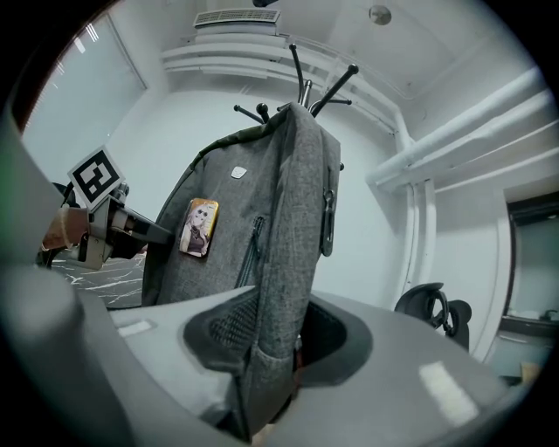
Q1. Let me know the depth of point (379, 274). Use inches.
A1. 42.8 inches

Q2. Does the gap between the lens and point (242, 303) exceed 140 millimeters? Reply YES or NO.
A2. NO

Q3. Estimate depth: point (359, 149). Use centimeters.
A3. 125.1 centimeters

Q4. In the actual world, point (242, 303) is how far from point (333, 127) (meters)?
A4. 1.716 meters

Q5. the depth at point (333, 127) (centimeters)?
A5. 122.9 centimeters

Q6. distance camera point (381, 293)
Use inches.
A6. 41.7 inches

